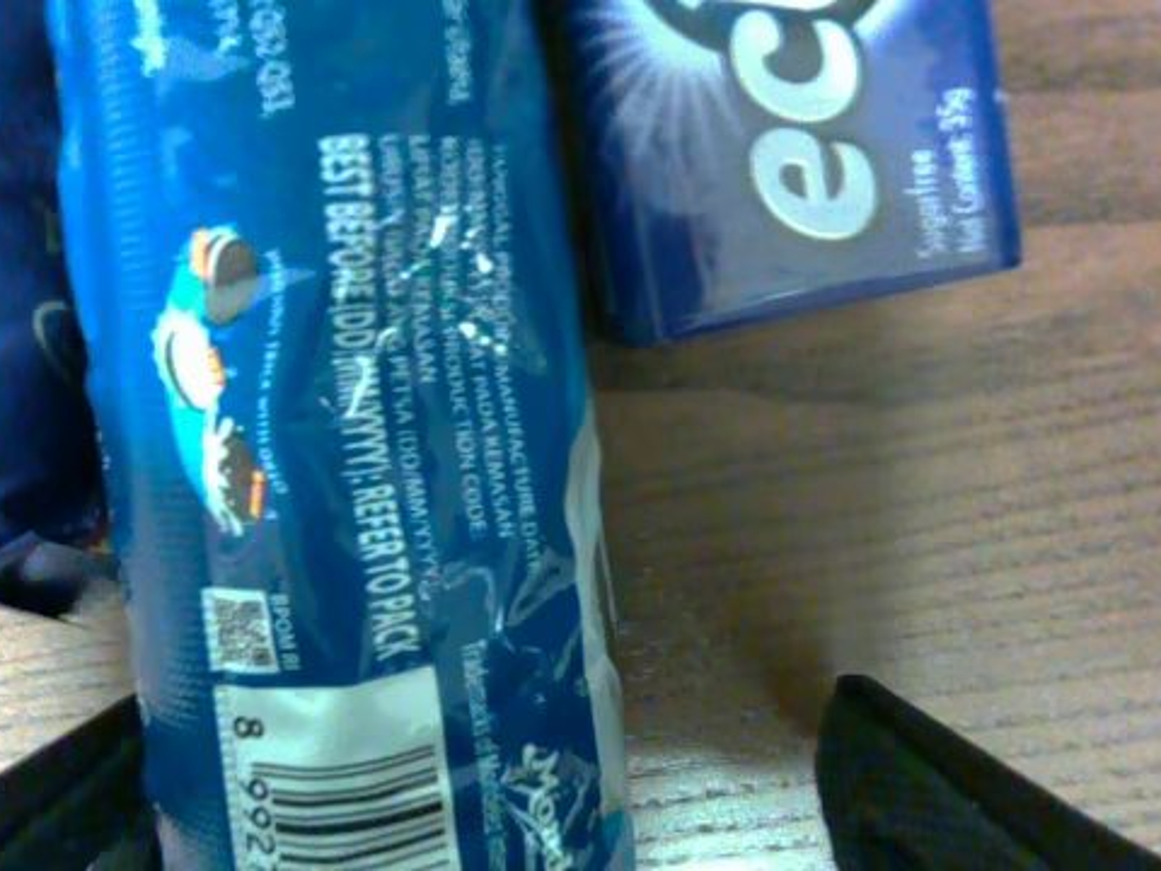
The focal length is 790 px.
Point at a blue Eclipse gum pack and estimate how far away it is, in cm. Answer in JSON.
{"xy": [794, 136], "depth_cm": 7.0}
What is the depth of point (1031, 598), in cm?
9.9
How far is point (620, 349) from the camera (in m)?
0.095
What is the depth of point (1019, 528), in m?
0.098
